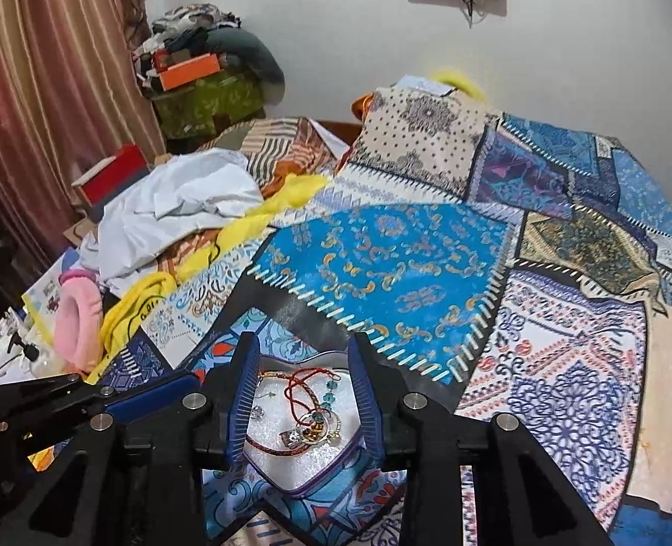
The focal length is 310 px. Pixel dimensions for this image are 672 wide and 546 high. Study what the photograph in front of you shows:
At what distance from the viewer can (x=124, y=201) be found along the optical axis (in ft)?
2.134

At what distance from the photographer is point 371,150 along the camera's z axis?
538mm

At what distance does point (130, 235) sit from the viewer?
0.578 meters

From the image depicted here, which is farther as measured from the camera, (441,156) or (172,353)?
(441,156)

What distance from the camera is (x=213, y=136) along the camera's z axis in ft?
4.200

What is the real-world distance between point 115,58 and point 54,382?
5.879ft

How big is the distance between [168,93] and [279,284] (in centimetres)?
143.4

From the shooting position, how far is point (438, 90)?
563mm

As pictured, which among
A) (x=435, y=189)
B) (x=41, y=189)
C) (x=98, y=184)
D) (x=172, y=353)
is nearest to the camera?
(x=172, y=353)

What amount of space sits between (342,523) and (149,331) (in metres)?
0.293

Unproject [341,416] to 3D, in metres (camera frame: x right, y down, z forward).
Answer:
(0.005, 0.089, 0.181)

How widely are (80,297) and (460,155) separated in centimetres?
75.8

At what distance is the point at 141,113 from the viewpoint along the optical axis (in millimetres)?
1259

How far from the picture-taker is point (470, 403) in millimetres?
203

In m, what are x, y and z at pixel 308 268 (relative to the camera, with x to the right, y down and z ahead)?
(-0.024, -0.004, 0.279)

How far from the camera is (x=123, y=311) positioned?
1.498 feet

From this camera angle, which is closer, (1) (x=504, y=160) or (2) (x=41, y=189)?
(1) (x=504, y=160)

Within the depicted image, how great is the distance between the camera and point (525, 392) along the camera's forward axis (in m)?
0.194

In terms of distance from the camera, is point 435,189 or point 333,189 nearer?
point 435,189

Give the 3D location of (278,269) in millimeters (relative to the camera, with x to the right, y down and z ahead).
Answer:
(-54, -3, 290)

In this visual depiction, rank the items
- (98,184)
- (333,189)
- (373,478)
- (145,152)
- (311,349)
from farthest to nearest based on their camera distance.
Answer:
(145,152) → (98,184) → (333,189) → (311,349) → (373,478)

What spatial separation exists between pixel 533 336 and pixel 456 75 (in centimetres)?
128.6

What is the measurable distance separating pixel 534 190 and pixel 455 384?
1.482 feet
